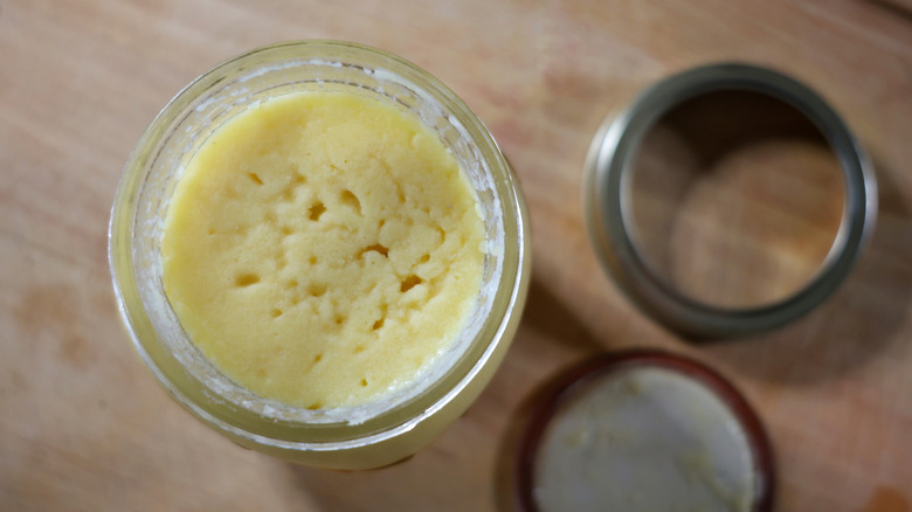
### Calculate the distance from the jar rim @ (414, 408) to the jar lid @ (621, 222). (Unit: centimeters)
8.5 cm

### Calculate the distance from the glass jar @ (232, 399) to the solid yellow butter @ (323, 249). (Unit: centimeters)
3.1 cm

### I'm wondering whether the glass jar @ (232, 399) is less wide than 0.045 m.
no

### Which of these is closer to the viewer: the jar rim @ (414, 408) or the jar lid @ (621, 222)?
the jar rim

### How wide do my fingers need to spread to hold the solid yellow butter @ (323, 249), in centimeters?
5.7 cm

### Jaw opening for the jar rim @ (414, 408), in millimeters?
73 mm

